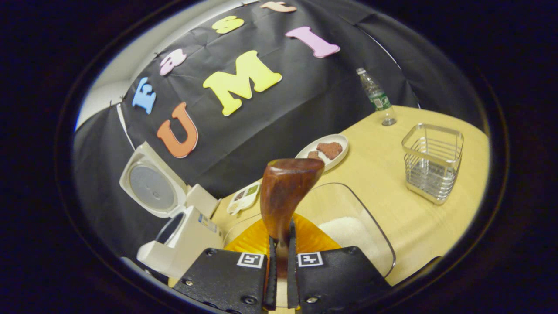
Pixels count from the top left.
* **Euclidean distance the white plate at (324, 151) to the plastic bottle at (377, 97):** 11 inches
* **the wooden spoon at (285, 191) depth estimate:** 3 inches
* **Euclidean distance the open rice cooker at (185, 241) to the spot at pixel (288, 93):** 27 inches
* **the small tray at (244, 197) distance from viewpoint:** 20 inches
